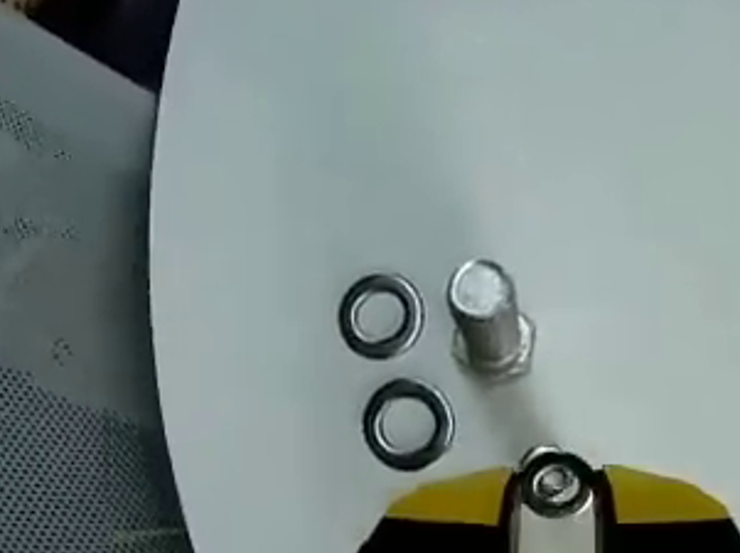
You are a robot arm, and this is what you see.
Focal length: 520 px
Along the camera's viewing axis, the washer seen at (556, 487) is 123 mm out.
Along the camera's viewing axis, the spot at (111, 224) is 292 mm out.
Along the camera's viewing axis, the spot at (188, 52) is 334 mm out.
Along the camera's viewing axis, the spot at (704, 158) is 199 mm out.
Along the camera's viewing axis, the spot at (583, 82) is 233 mm out.
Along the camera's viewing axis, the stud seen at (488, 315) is 135 mm out.
